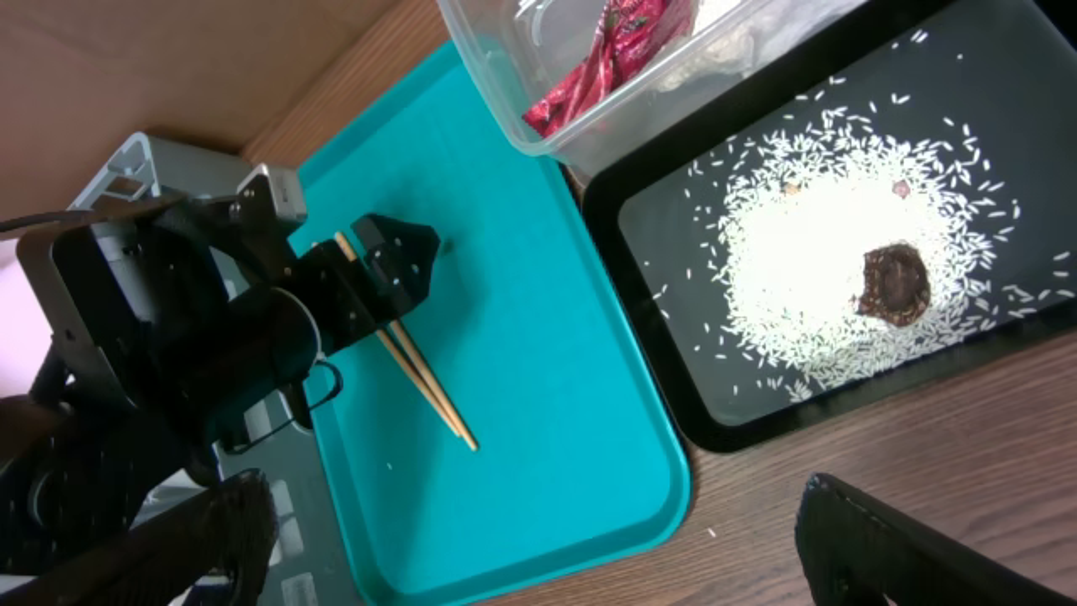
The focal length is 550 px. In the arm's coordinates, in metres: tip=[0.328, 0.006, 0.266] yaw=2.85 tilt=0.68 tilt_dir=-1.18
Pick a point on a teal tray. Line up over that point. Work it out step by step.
Teal tray: at (468, 524)
Spot straight below the gripper: (736, 391)
Gap right in the image ≈ -0.198 m
Gap up in the image ≈ -0.110 m
Image right, in the arm's axes = (cos(yaw), sin(yaw)) = (cos(2.85), sin(2.85)) = (-0.958, 0.287)
Image up, in the arm's axes = (-sin(yaw), cos(yaw)) = (-0.287, -0.958)
Move = gap right × image right + gap up × image up = -0.198 × (-0.958, 0.287) + (-0.110) × (-0.287, -0.958) = (0.221, 0.049) m
Goal = tip + move = (0.328, 0.006) + (0.221, 0.049) = (0.549, 0.055) m
Distance to move = √(0.221² + 0.049²) = 0.226 m
Lined up before the move (within 0.02 m)? 0.226 ≥ 0.02, so no
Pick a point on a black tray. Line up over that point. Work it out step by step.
Black tray: at (1018, 59)
Spot straight below the gripper: (736, 391)
Gap right in the image ≈ 0.143 m
Gap up in the image ≈ 0.177 m
Image right, in the arm's axes = (cos(yaw), sin(yaw)) = (cos(2.85), sin(2.85)) = (-0.958, 0.287)
Image up, in the arm's axes = (-sin(yaw), cos(yaw)) = (-0.287, -0.958)
Move = gap right × image right + gap up × image up = 0.143 × (-0.958, 0.287) + 0.177 × (-0.287, -0.958) = (-0.188, -0.129) m
Goal = tip + move = (0.328, 0.006) + (-0.188, -0.129) = (0.140, -0.123) m
Distance to move = √((-0.188)² + (-0.129)²) = 0.228 m
Lined up before the move (within 0.02 m)? 0.228 ≥ 0.02, so no
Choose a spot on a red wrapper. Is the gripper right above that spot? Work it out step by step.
Red wrapper: at (633, 42)
Spot straight below the gripper: (736, 391)
Gap right in the image ≈ -0.045 m
Gap up in the image ≈ 0.206 m
Image right, in the arm's axes = (cos(yaw), sin(yaw)) = (cos(2.85), sin(2.85)) = (-0.958, 0.287)
Image up, in the arm's axes = (-sin(yaw), cos(yaw)) = (-0.287, -0.958)
Move = gap right × image right + gap up × image up = -0.045 × (-0.958, 0.287) + 0.206 × (-0.287, -0.958) = (-0.016, -0.210) m
Goal = tip + move = (0.328, 0.006) + (-0.016, -0.210) = (0.312, -0.204) m
Distance to move = √((-0.016)² + (-0.210)²) = 0.211 m
Lined up (within 0.02 m)? 0.211 ≥ 0.02, so no
